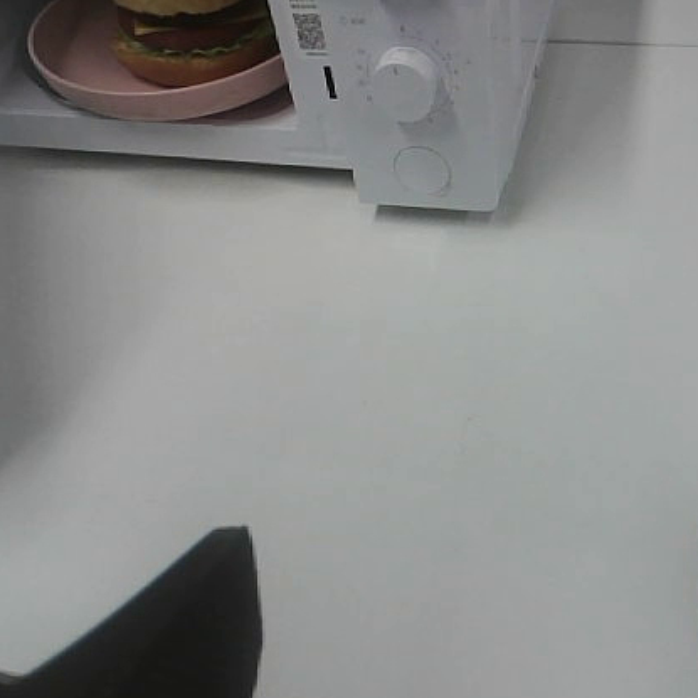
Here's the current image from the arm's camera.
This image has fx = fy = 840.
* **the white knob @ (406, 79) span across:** 0.038 metres
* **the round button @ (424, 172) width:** 0.035 metres
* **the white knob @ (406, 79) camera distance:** 0.450 metres
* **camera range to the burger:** 0.548 metres
